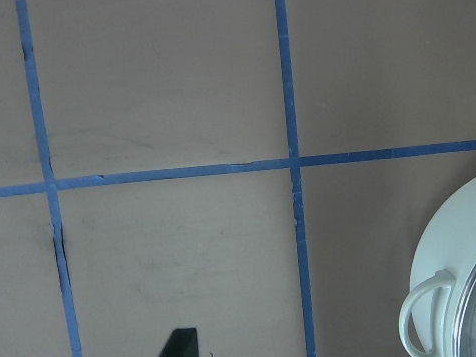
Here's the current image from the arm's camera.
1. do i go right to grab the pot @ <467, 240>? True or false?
True
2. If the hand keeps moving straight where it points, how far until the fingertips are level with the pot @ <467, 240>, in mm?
Approximately 202mm.
